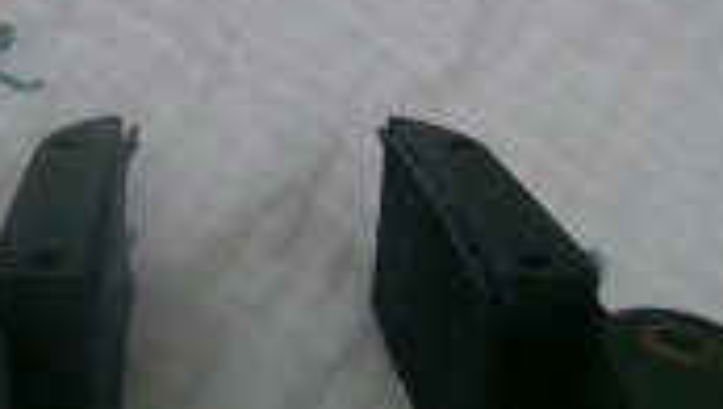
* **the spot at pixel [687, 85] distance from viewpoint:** 15.2 cm
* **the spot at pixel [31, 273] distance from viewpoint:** 6.8 cm
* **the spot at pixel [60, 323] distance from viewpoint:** 6.9 cm
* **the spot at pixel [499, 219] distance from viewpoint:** 8.1 cm
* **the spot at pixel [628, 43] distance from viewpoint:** 15.3 cm
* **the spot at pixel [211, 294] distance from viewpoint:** 11.5 cm
